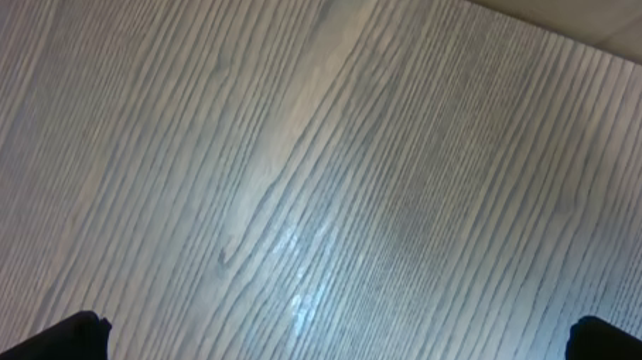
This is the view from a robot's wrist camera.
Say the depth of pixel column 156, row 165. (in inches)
Roughly 14.6 inches.
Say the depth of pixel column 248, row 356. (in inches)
Roughly 14.0 inches.
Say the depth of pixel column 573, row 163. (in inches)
Roughly 12.9 inches.
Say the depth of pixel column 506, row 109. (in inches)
Roughly 13.2 inches.
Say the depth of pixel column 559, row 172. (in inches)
Roughly 12.9 inches.
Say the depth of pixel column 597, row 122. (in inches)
Roughly 12.8 inches.
